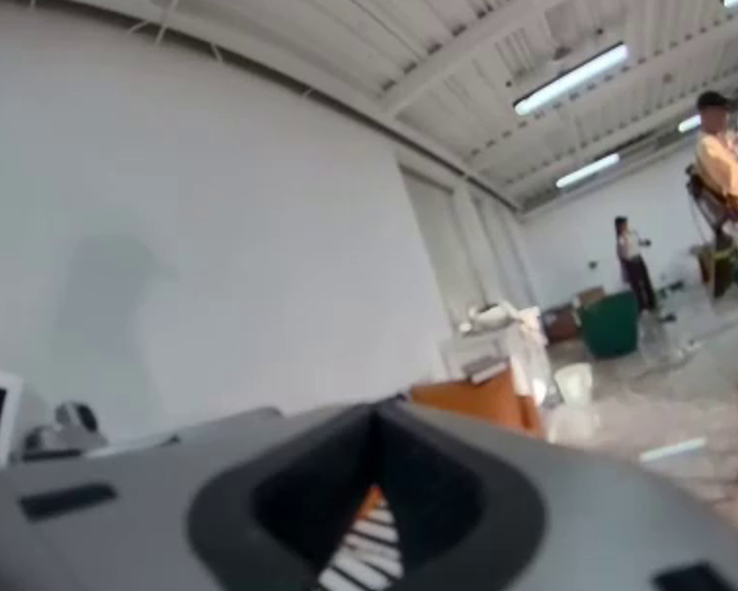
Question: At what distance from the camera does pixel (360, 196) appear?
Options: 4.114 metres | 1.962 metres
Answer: 1.962 metres

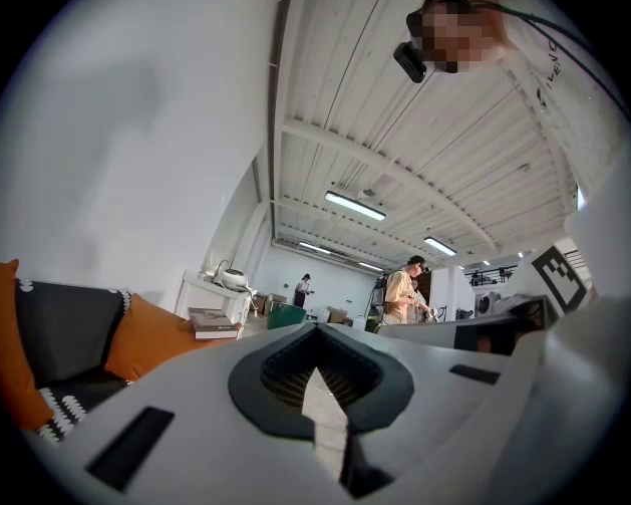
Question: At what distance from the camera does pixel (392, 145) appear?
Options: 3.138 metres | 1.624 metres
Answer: 1.624 metres

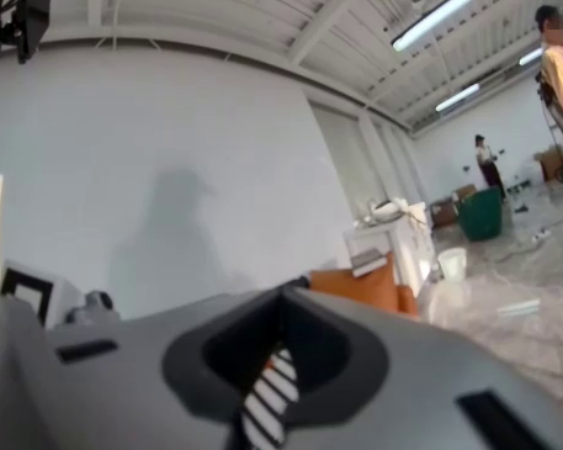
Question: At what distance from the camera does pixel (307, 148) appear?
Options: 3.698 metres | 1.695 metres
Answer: 1.695 metres

